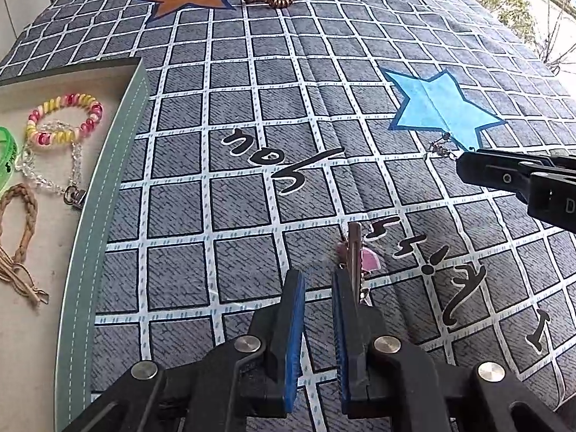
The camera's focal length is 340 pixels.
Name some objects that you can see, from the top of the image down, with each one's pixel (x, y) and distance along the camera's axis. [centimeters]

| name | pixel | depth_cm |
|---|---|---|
| pink yellow beaded bracelet | [34, 136] | 17.8 |
| clear beaded bracelet | [72, 195] | 17.0 |

